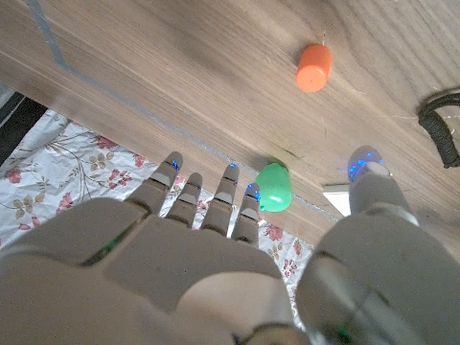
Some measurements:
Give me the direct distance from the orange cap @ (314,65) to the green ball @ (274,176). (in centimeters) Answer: 19.2 cm
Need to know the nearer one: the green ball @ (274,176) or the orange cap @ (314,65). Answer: the orange cap
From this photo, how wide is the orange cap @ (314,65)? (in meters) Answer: 0.024 m
